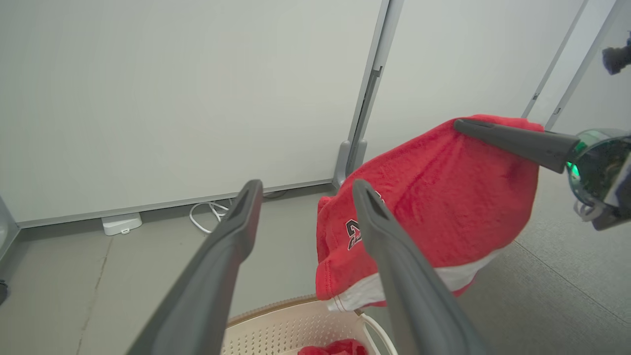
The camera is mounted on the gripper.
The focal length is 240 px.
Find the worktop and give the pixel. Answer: not found
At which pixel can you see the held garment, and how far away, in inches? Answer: (438, 206), 8 inches
